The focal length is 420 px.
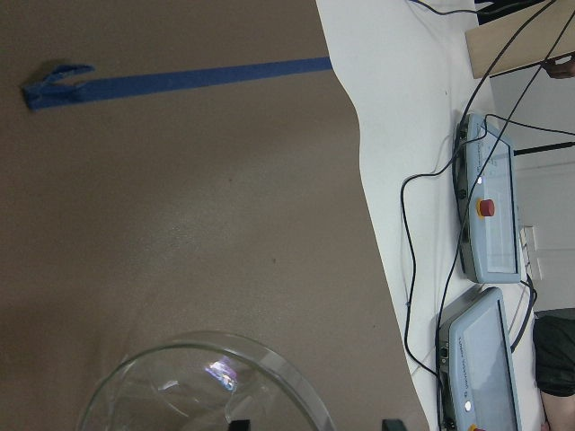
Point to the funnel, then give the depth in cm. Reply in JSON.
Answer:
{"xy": [211, 391], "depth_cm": 22.6}

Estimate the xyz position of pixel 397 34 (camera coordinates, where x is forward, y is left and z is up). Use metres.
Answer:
(0.613, -0.161, 0.270)

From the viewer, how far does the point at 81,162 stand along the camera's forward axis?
0.631ft

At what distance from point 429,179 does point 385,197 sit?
131 mm

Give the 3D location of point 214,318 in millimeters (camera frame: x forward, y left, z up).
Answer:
(236, 42, -57)

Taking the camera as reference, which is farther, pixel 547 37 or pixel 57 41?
pixel 547 37

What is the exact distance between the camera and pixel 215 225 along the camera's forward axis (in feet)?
0.792

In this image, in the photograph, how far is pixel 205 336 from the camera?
23.0cm

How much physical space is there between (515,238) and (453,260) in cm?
21.5

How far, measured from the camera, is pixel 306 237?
0.965 ft

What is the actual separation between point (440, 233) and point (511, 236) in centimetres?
23.1

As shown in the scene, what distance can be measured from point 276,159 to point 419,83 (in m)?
0.459

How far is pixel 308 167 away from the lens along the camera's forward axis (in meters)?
0.301

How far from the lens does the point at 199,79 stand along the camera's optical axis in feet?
0.790

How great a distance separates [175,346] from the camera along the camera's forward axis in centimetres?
21.2

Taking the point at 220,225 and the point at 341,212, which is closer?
the point at 220,225

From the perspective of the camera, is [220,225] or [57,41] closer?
[57,41]

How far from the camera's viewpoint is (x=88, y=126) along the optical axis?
0.643 feet
